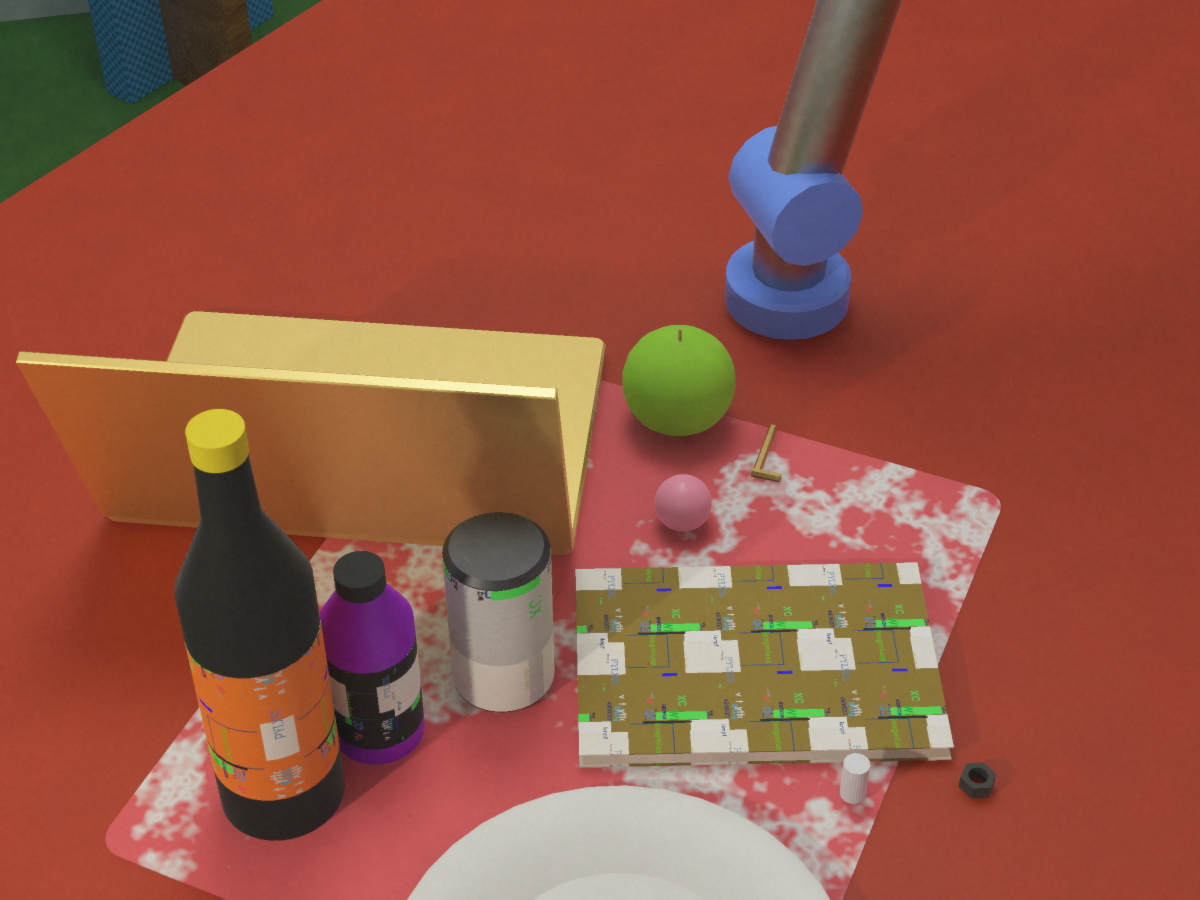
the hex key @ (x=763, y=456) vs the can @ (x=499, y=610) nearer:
The can
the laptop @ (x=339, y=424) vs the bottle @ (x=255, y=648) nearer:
The bottle
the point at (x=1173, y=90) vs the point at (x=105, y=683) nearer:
The point at (x=105, y=683)
